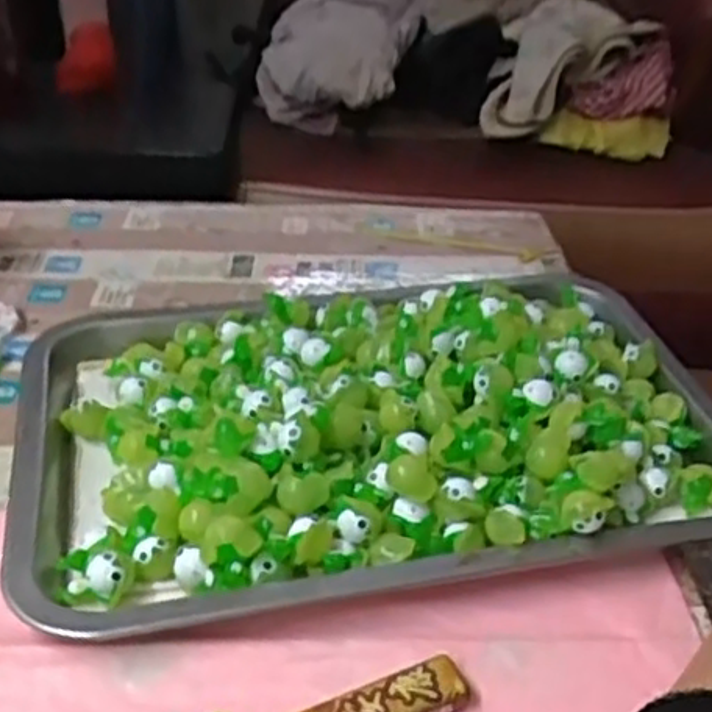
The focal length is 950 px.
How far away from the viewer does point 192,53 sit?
120.7 centimetres

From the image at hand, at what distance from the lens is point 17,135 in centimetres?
111.6

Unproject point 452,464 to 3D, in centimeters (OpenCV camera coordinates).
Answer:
(3.9, 4.5, 38.8)

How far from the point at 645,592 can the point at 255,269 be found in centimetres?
29.9

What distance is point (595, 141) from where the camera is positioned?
3.321ft

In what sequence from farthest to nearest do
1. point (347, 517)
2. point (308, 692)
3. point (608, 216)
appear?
point (608, 216) > point (347, 517) > point (308, 692)

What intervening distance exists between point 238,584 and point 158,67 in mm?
909

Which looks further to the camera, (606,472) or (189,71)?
(189,71)

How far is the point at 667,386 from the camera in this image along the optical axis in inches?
17.73

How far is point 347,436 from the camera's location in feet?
1.330

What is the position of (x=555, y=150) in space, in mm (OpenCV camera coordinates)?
(214, -220, 1024)

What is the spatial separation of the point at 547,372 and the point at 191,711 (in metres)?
0.204

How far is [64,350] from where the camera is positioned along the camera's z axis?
0.466 metres

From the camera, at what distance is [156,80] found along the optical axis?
1130 mm

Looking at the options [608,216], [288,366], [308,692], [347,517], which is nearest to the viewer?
[308,692]

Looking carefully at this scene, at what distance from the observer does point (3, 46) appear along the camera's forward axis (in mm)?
1094

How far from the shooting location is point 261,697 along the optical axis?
12.86 inches

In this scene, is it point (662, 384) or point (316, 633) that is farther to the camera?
point (662, 384)

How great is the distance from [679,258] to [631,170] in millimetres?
111

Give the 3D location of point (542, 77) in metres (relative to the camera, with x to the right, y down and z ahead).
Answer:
(0.190, -0.283, 0.973)

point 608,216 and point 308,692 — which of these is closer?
point 308,692

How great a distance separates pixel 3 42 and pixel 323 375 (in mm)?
834

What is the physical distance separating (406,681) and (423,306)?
0.669 feet
